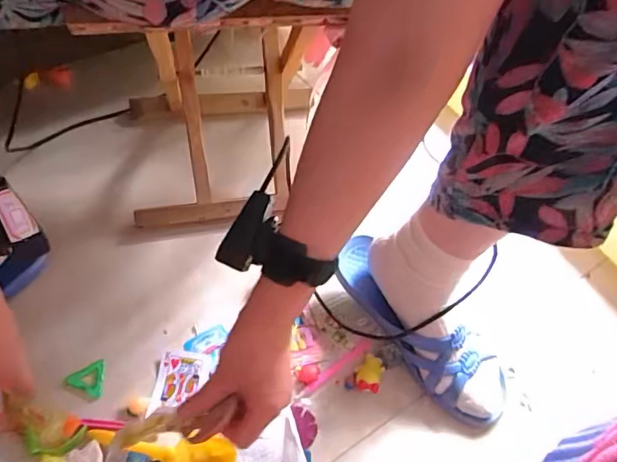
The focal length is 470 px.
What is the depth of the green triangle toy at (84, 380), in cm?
52.9
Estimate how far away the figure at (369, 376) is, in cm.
54.3
